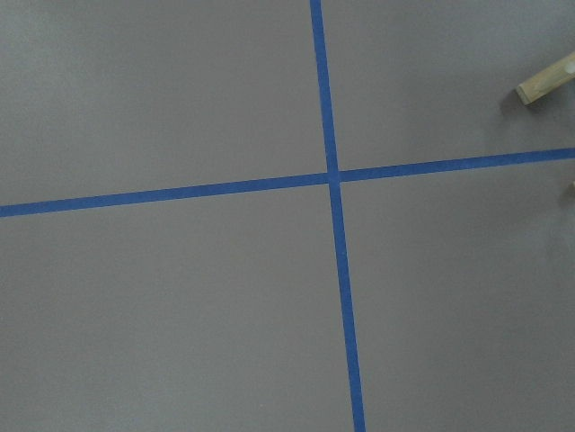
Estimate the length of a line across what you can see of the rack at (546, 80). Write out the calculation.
Actual size ≈ 1.8 cm
Opposite edges: (544, 70), (554, 88)
Apparent size = √((554 − 544)² + (88 − 70)²) = 21 px
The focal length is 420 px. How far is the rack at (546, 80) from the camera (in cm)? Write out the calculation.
Distance = focal length × actual size ÷ apparent size = 420 × 1.8 ÷ 21 = 36.0 cm
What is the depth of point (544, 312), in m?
0.374
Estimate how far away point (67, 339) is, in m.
0.375
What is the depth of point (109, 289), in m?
0.376
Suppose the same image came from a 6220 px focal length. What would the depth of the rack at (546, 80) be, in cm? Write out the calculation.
Distance = focal length × actual size ÷ apparent size = 6220 × 1.8 ÷ 21 = 533.1 cm
